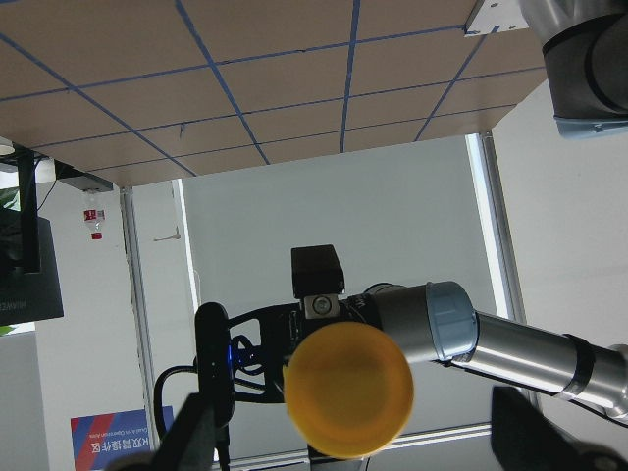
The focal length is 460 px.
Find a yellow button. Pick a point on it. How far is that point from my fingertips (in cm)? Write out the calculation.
Where the fingertips would meet: at (349, 399), depth ≈ 16.0 cm
Yellow button: at (347, 377), depth ≈ 14.0 cm
Ahead = object depth − fingertip depth = 14.0 − 16.0 = -2.0 cm
Right of the fingertips ≈ -0.2 cm
Down from the fingertips ≈ -1.4 cm
Total distance = √(ahead² + right² + down²) = √((-2.0)² + (-0.2)² + (-1.4)²) = 2.4 cm
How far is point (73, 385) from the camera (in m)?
2.552
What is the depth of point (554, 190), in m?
2.520
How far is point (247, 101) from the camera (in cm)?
94.5
